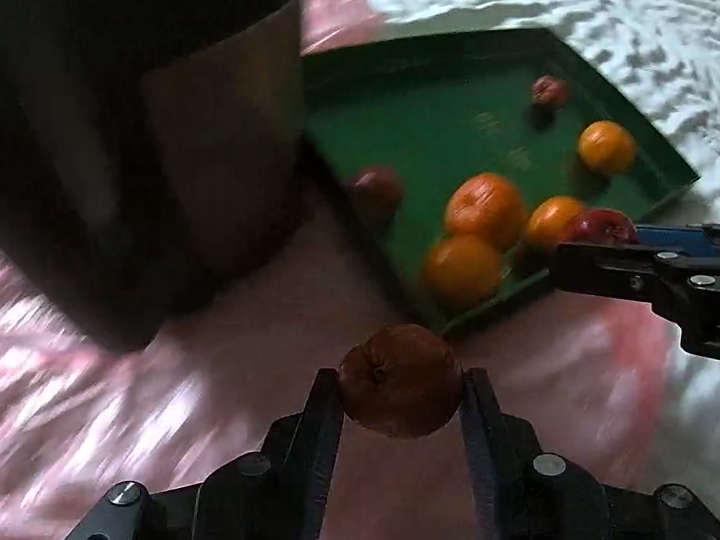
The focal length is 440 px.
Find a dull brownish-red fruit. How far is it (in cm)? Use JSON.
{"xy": [400, 389], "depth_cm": 10.0}
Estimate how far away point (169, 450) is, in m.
0.156
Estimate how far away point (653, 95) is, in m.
0.406
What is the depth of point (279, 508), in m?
0.070
